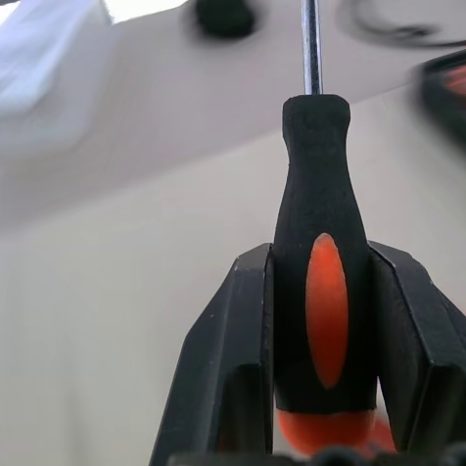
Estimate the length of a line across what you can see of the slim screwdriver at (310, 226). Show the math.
Actual size ≈ 1.9 cm
Opposite edges: (276, 227), (362, 226)
Size in pixels = √((362 - 276)² + (227 - 226)²) = 86 px
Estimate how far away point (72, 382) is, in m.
0.179
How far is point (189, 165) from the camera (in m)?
0.282
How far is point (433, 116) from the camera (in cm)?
29.9
